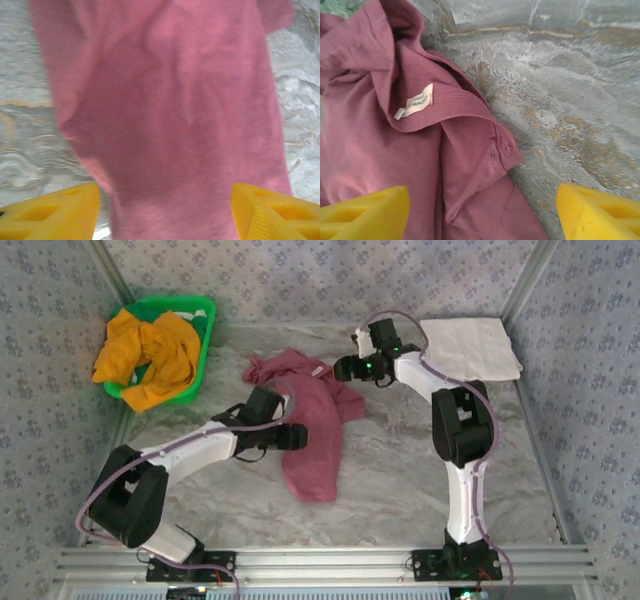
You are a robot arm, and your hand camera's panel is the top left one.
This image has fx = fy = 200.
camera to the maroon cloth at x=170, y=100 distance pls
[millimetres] ~159 millimetres
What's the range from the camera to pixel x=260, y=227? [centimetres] ~6.7 centimetres
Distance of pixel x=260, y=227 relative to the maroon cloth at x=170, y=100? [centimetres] ~11.0 centimetres
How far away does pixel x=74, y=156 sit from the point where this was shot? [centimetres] ~13.6 centimetres
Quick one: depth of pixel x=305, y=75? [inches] ~8.9 inches
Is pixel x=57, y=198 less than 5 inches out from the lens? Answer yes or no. Yes
